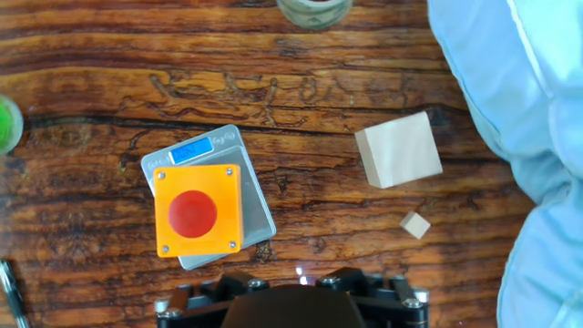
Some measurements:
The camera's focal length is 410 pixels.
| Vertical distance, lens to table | 44.4 centimetres |
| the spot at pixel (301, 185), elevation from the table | 0.0 centimetres |
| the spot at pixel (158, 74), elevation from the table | 0.0 centimetres |
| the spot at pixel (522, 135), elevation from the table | 7.1 centimetres |
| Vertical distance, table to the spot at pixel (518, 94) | 8.6 centimetres |
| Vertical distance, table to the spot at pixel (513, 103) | 7.8 centimetres |
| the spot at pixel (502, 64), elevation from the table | 9.0 centimetres |
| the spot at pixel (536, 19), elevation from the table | 11.9 centimetres |
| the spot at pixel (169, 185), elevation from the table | 8.4 centimetres |
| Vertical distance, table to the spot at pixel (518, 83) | 9.2 centimetres |
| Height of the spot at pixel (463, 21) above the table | 7.5 centimetres |
